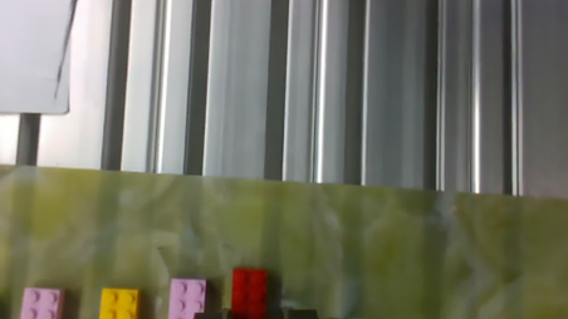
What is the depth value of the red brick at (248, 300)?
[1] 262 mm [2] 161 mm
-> 1
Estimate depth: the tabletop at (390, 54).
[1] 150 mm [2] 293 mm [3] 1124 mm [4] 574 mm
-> 2
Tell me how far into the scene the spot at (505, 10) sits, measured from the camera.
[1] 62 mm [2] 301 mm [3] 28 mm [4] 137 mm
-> 2
